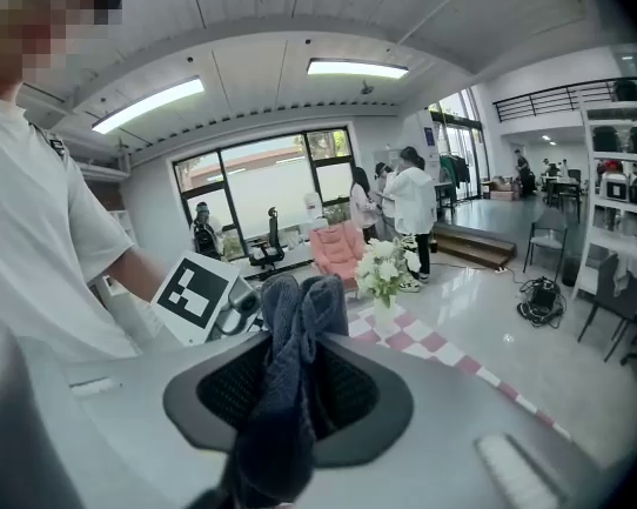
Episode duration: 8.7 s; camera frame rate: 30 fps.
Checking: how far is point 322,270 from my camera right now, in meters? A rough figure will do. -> about 2.0 m
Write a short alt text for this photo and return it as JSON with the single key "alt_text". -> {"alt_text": "Wide-angle view of a bright white room with people standing near a pink armchair and a dark blue fabric item in the foreground."}
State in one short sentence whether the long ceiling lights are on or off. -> The long ceiling lights are on.
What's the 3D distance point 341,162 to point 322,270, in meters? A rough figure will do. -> about 2.5 m
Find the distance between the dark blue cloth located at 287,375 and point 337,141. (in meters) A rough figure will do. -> about 4.0 m
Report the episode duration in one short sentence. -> The episode duration is 8.7 s.
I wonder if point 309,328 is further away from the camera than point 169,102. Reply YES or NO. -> NO
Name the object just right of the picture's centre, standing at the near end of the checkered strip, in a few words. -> A bunch of white flowers
